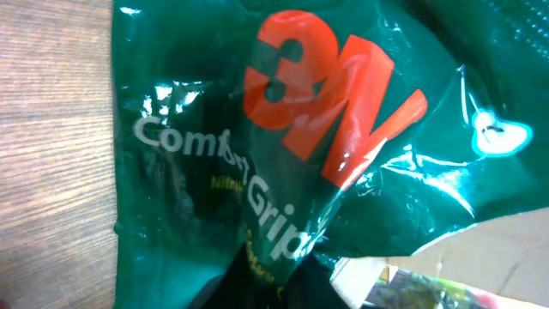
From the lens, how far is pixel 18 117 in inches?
5.54

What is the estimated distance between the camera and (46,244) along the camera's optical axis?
15.4cm

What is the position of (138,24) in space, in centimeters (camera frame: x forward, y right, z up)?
(17.3, -8.6, 8.2)

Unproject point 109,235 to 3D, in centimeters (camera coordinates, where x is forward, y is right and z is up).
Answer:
(18.0, -10.8, -5.2)

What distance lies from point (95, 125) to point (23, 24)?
0.193 ft

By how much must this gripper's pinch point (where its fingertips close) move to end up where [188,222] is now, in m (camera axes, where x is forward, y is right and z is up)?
(0.101, -0.061, -0.014)

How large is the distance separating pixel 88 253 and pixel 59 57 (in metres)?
0.117

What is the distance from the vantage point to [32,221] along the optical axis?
149 millimetres

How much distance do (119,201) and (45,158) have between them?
0.158 feet

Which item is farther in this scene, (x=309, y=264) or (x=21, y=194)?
(x=21, y=194)

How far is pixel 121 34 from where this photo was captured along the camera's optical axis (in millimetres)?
172

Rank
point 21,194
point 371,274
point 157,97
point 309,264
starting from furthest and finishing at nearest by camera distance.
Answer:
point 371,274 → point 157,97 → point 21,194 → point 309,264

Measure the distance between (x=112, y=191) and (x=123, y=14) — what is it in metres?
0.112

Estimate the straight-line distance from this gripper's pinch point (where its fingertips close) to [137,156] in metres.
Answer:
0.128

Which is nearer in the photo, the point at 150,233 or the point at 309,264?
the point at 309,264

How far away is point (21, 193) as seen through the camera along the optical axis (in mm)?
144

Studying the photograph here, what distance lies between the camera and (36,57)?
14.4 cm

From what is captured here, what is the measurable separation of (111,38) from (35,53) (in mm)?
41

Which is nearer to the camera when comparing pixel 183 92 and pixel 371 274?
pixel 183 92

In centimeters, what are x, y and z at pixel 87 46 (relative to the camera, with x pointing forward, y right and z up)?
(16.2, -11.0, 6.4)

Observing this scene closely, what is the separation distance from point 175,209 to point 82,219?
0.177ft

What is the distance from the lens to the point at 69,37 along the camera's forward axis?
15.4 centimetres

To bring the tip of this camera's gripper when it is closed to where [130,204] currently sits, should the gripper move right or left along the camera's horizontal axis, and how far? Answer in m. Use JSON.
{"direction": "left", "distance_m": 0.095}

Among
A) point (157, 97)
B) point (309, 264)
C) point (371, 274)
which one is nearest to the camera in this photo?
point (309, 264)

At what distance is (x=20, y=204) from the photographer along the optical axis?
144mm

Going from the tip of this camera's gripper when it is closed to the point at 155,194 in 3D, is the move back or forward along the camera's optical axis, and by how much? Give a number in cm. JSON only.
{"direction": "forward", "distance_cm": 9.2}

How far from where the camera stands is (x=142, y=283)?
192mm
